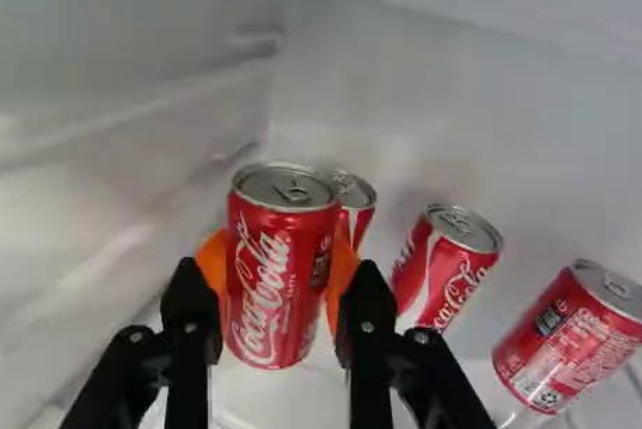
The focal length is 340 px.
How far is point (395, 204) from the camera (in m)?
0.319
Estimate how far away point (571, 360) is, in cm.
21.0
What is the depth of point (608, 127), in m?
0.239
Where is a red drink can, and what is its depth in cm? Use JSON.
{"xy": [594, 315], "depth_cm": 19.7}
